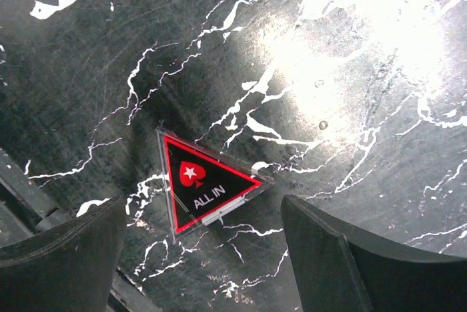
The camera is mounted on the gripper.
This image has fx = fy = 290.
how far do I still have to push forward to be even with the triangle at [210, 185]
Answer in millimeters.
13 millimeters
